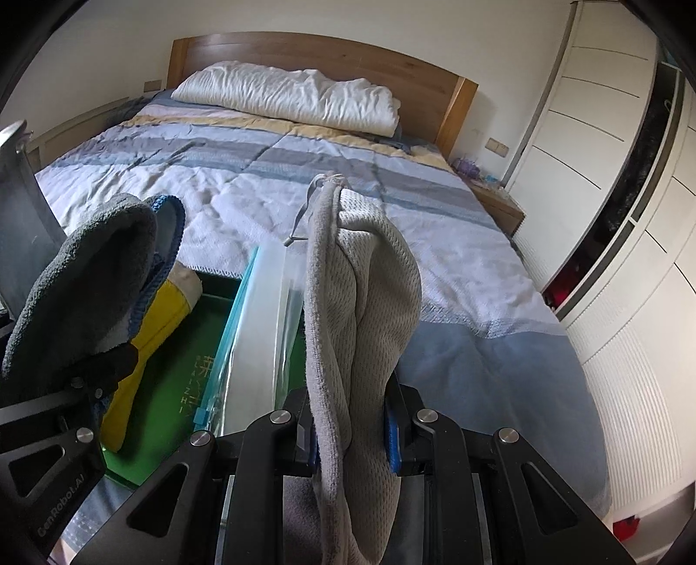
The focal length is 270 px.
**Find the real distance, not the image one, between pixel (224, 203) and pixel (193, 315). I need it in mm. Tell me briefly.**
About 237 mm apart.

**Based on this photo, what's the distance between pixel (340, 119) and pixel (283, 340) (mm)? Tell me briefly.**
Approximately 986 mm.

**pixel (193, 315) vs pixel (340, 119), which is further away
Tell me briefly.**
I think pixel (340, 119).

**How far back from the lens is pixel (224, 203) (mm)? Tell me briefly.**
It's 393 mm away.

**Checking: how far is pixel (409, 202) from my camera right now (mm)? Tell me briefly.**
Pixel (409, 202) sits about 582 mm away.

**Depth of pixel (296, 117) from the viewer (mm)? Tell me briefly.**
Looks like 882 mm.

